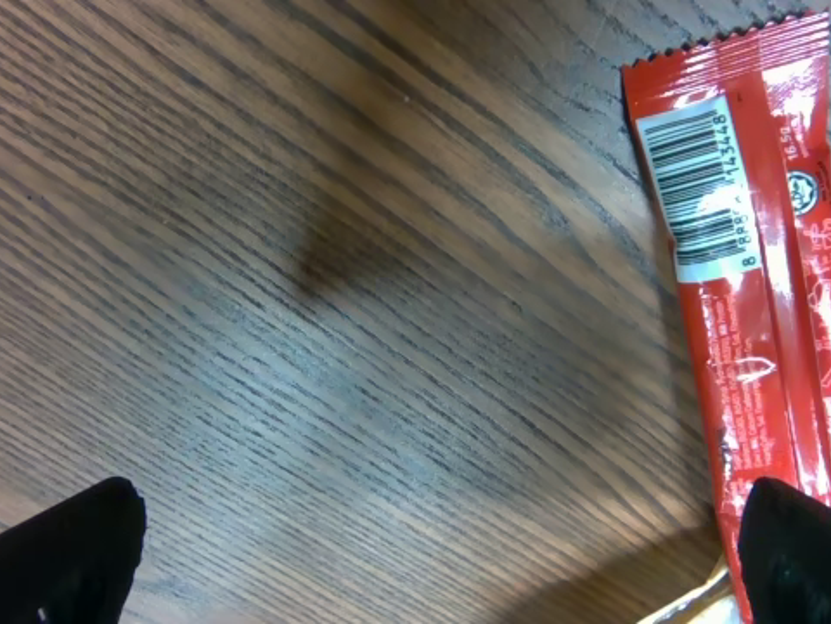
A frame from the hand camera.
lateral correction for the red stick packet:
right
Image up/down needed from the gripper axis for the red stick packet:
up
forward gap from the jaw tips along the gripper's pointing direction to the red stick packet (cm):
3.9
